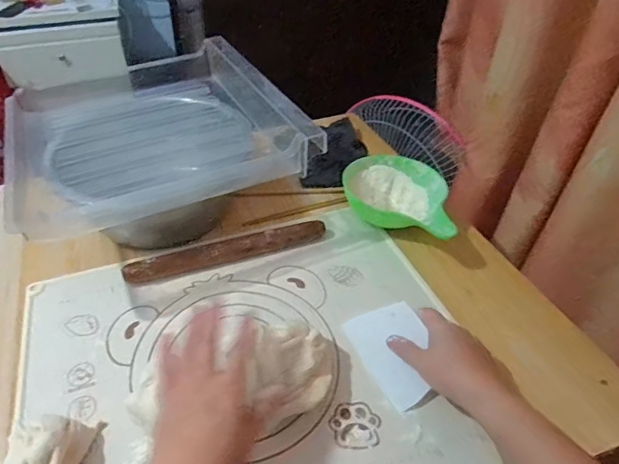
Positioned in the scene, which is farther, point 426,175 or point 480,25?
point 480,25

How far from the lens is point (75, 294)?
1.864 ft

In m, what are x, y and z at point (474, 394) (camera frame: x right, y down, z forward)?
(0.146, 0.147, 0.428)

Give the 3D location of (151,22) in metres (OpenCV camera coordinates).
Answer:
(-0.708, -0.930, 1.953)

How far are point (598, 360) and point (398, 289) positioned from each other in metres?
0.221

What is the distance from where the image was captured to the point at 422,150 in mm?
974

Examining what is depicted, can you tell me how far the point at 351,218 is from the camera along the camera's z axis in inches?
26.89

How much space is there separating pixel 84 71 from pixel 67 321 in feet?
4.648

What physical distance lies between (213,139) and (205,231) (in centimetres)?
13.8

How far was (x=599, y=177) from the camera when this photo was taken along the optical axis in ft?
2.327

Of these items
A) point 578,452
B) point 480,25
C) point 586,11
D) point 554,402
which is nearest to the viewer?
point 578,452

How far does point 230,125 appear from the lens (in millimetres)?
671

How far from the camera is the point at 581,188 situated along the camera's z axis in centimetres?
75.2

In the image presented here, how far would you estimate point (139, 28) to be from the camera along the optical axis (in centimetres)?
196.4

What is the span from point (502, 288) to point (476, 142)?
12.59 inches

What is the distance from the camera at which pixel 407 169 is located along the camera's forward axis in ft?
2.377

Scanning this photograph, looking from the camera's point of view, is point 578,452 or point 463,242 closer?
point 578,452

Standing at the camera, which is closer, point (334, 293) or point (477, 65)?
point (334, 293)

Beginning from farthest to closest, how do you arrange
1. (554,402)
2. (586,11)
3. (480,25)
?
(480,25) → (586,11) → (554,402)

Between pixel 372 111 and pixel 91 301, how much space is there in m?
0.724

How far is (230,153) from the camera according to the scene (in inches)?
25.30

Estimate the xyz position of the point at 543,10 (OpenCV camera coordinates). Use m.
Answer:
(0.322, -0.310, 0.677)

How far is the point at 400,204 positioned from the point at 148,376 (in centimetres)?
44.7
